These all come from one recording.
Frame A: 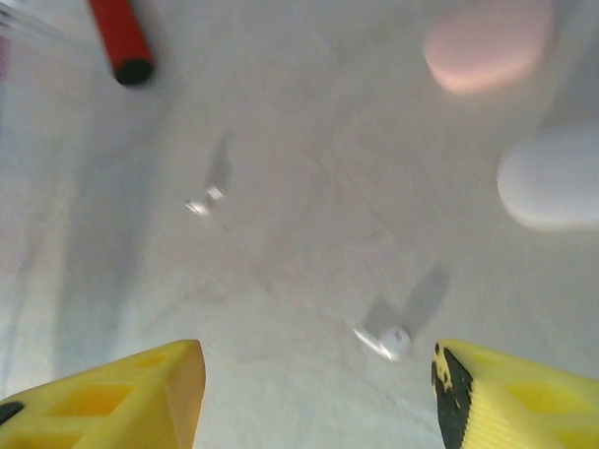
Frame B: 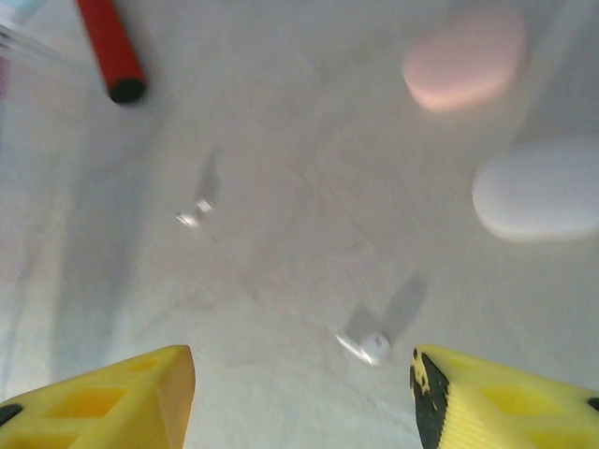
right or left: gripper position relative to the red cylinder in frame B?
right
